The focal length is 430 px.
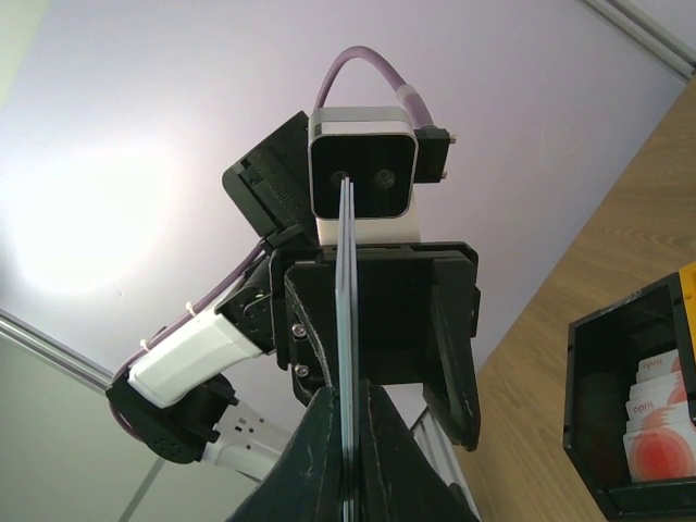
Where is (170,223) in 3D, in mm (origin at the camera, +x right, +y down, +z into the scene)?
(-318, -70, 752)

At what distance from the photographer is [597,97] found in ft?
2.35

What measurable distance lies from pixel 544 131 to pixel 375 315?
0.66 meters

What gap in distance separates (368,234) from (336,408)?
138 millimetres

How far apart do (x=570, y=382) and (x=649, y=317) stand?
0.322 feet

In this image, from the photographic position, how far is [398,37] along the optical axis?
69.1cm

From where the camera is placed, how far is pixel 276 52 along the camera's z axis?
691 millimetres

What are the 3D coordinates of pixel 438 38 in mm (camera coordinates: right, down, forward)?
(146, -368, 693)

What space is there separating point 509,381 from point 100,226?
0.74 metres

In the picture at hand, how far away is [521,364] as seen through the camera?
25.09 inches

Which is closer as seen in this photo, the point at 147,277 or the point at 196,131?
the point at 196,131

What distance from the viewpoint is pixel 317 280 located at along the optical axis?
0.582 feet

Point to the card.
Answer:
[348,326]

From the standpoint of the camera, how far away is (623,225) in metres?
0.60

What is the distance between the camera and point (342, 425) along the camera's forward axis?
0.245 ft

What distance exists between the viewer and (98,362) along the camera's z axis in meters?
0.81

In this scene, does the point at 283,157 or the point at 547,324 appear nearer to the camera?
the point at 283,157

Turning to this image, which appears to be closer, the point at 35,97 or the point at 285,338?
the point at 285,338
